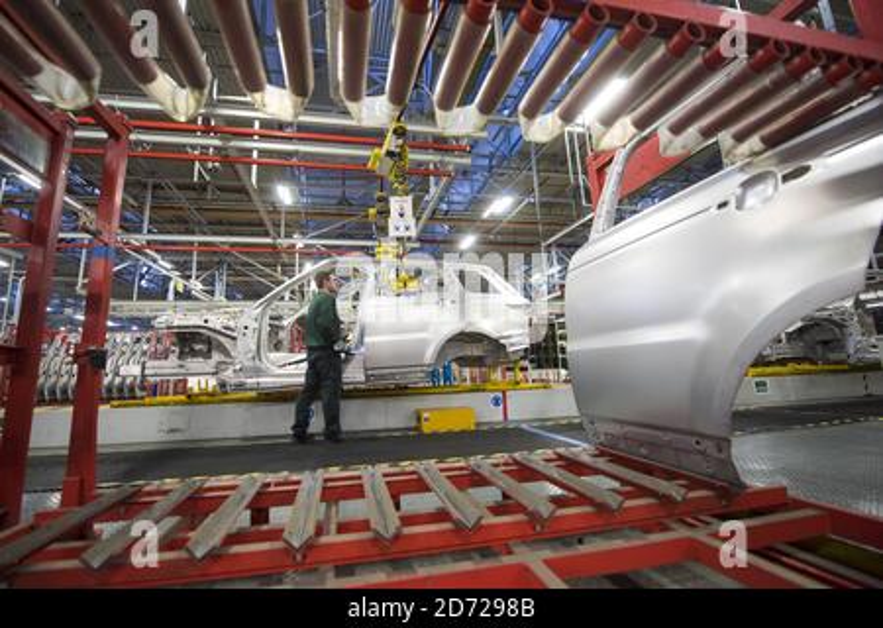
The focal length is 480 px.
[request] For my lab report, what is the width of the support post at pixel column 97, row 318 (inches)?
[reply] 4.3
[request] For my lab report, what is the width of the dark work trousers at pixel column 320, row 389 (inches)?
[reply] 14.3
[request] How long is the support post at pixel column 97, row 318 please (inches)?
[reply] 85.4
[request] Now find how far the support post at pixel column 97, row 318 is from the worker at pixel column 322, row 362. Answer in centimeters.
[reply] 233.6
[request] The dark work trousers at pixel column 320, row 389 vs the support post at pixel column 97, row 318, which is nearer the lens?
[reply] support post
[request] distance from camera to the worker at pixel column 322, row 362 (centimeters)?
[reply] 486.3
